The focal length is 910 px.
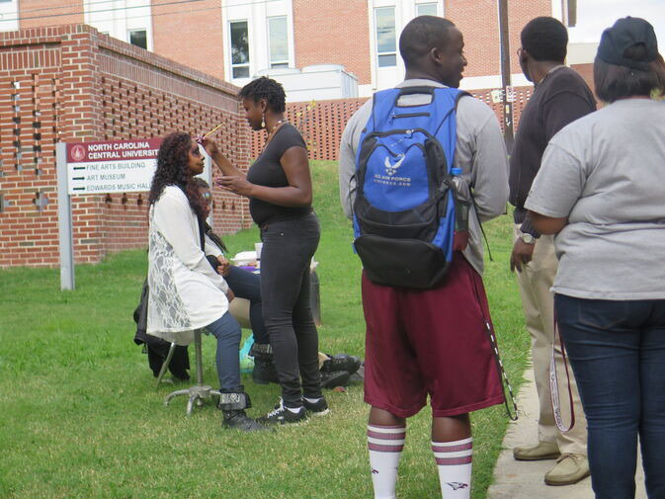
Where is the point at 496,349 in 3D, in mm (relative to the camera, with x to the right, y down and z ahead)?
(623, 379, 3469)

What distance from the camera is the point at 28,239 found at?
13.0 m

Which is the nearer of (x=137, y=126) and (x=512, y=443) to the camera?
(x=512, y=443)

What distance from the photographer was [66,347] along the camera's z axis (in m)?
8.15

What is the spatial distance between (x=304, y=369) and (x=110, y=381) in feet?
6.26

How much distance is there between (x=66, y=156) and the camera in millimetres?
10992

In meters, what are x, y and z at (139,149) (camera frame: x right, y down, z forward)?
(-2.24, -1.16, 10.62)

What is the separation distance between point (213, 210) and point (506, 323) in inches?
326

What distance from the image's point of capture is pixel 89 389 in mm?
6773

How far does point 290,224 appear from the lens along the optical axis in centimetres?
548

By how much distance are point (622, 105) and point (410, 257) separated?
90 centimetres

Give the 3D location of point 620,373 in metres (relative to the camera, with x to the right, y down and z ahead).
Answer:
(0.97, 0.42, 3.09)

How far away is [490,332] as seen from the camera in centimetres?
347

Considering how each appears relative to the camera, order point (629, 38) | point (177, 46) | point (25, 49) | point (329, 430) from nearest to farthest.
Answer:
point (629, 38)
point (329, 430)
point (25, 49)
point (177, 46)

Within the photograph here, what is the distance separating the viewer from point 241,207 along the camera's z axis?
59.5 feet

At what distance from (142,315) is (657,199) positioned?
4.11 m

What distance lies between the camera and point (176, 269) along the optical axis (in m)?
5.78

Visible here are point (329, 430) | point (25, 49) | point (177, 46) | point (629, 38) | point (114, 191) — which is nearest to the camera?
point (629, 38)

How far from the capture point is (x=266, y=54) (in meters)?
36.3

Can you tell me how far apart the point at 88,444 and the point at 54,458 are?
0.35m

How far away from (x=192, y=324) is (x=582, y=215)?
3156mm

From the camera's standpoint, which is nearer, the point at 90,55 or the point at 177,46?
the point at 90,55
